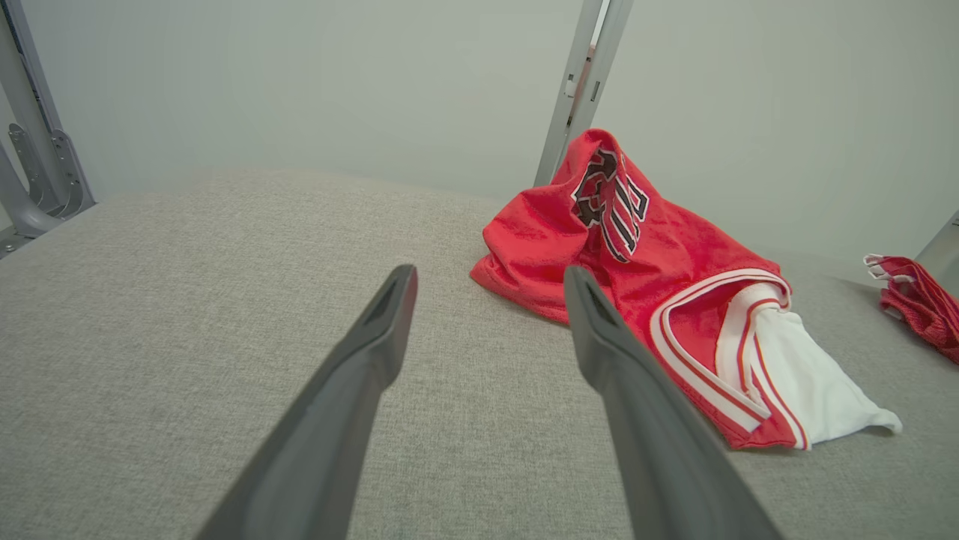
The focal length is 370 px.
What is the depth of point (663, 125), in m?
0.709
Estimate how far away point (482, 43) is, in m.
0.631
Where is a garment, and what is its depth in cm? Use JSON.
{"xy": [658, 284], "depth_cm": 28.9}
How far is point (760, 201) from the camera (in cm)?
79.5
